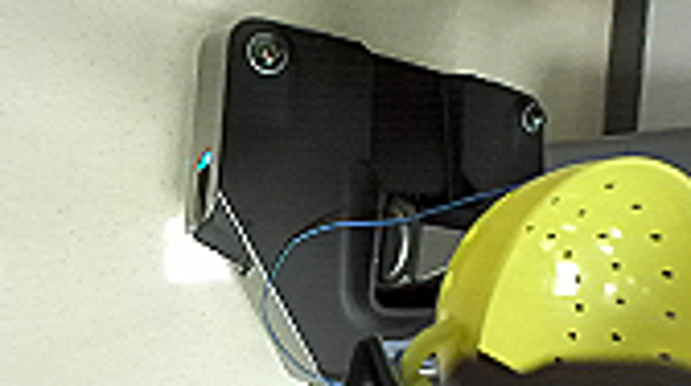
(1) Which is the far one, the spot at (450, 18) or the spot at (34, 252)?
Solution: The spot at (450, 18)
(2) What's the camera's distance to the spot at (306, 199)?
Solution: 54.7 centimeters
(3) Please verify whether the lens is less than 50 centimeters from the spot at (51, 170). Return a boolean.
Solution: False
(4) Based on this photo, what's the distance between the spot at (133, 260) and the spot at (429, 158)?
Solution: 61.1 centimeters
